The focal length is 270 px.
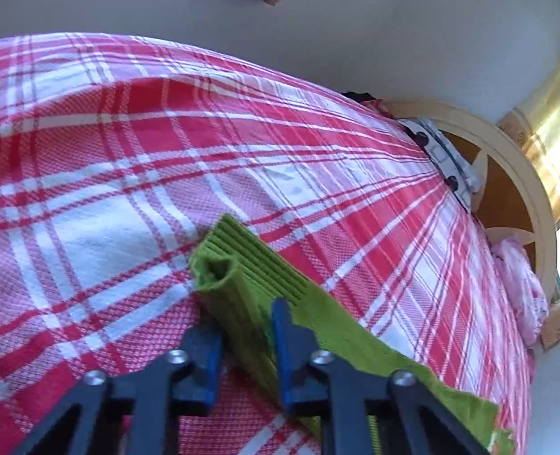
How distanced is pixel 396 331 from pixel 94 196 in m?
0.23

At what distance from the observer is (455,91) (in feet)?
4.24

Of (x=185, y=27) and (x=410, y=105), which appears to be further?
(x=410, y=105)

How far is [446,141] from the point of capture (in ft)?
3.91

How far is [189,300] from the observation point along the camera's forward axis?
4.50 inches

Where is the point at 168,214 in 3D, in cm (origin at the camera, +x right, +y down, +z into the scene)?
(-5.7, -0.7, 13.2)

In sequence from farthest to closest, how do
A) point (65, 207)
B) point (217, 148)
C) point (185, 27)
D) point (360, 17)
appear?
point (360, 17) → point (185, 27) → point (217, 148) → point (65, 207)

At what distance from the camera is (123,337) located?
3.42 inches

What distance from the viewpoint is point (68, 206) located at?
0.324 ft

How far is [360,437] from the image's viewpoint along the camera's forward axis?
4.3cm

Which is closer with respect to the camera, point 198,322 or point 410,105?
point 198,322

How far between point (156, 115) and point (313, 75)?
1.76 meters

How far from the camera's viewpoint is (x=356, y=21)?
4.352ft

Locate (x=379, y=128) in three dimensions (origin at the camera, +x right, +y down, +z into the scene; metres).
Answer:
(0.294, -0.287, 0.719)

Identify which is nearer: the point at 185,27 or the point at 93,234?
the point at 93,234

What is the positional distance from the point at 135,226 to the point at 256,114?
0.19 m

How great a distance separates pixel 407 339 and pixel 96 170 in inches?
10.34

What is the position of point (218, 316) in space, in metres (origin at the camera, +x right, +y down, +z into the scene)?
(-0.022, 0.032, 0.093)

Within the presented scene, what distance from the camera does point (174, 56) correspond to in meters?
0.24

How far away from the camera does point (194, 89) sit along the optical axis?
20.5 cm

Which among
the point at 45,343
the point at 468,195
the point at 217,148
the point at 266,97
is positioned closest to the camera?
the point at 45,343

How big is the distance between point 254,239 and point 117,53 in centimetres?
21.8

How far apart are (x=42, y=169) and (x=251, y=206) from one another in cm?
12.8
